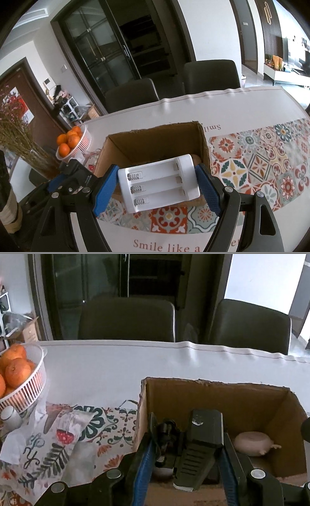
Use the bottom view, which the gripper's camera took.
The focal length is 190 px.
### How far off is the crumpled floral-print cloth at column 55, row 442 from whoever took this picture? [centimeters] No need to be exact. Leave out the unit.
29

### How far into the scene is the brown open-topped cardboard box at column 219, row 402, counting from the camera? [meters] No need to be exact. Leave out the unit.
0.28

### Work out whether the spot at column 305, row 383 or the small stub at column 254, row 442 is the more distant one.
spot at column 305, row 383

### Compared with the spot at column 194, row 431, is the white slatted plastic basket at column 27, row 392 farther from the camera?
yes

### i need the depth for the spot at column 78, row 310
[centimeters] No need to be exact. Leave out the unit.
154

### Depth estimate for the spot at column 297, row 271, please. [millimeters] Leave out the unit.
1028

